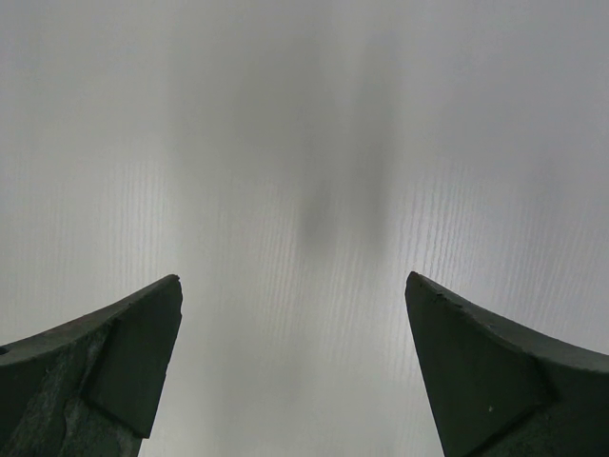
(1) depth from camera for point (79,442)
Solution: 0.078 meters
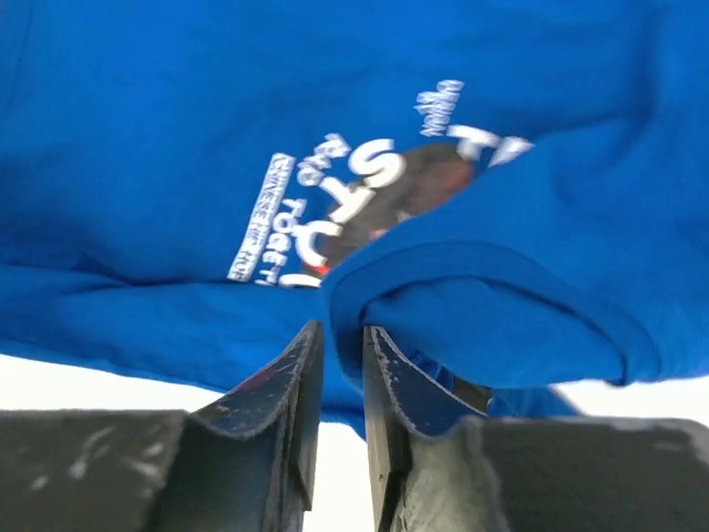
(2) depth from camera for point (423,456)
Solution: 0.045 meters
